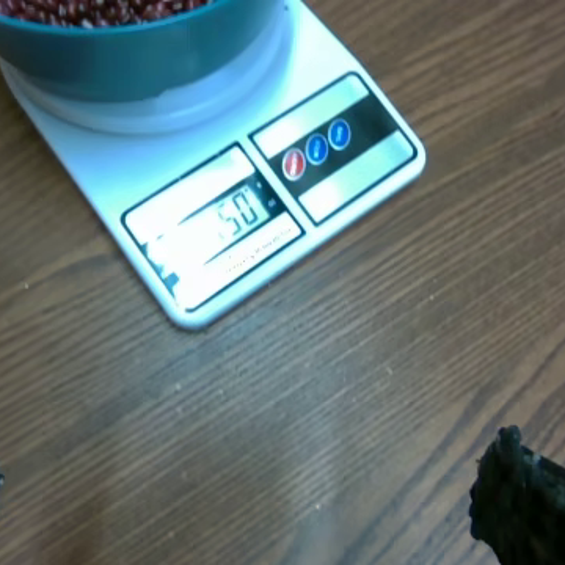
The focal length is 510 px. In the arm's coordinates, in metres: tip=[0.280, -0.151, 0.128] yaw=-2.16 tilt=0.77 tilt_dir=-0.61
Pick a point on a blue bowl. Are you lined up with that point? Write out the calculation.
Blue bowl: at (123, 63)
Where the gripper would land if it went straight down: (234, 455)
Gap right in the image ≈ -0.043 m
Gap up in the image ≈ 0.135 m
Image right, in the arm's axes = (cos(yaw), sin(yaw)) = (cos(-2.16), sin(-2.16)) = (-0.556, -0.831)
Image up, in the arm's axes = (-sin(yaw), cos(yaw)) = (0.831, -0.556)
Move = gap right × image right + gap up × image up = -0.043 × (-0.556, -0.831) + 0.135 × (0.831, -0.556) = (0.136, -0.039) m
Goal = tip + move = (0.280, -0.151) + (0.136, -0.039) = (0.416, -0.190) m
Distance to move = √(0.136² + (-0.039)²) = 0.141 m
Lined up (within 0.02 m)? 0.141 ≥ 0.02, so no
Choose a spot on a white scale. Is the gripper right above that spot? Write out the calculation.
White scale: at (228, 170)
Where the gripper would land if it went straight down: (234, 455)
Gap right in the image ≈ -0.005 m
Gap up in the image ≈ 0.129 m
Image right, in the arm's axes = (cos(yaw), sin(yaw)) = (cos(-2.16), sin(-2.16)) = (-0.556, -0.831)
Image up, in the arm's axes = (-sin(yaw), cos(yaw)) = (0.831, -0.556)
Move = gap right × image right + gap up × image up = -0.005 × (-0.556, -0.831) + 0.129 × (0.831, -0.556) = (0.110, -0.068) m
Goal = tip + move = (0.280, -0.151) + (0.110, -0.068) = (0.390, -0.219) m
Distance to move = √(0.110² + (-0.068)²) = 0.129 m
Lined up (within 0.02 m)? 0.129 ≥ 0.02, so no
